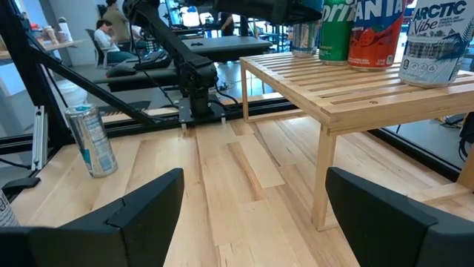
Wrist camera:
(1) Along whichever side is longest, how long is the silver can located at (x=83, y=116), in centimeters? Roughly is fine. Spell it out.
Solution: fourteen centimetres
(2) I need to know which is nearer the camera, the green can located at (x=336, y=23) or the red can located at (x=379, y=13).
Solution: the red can
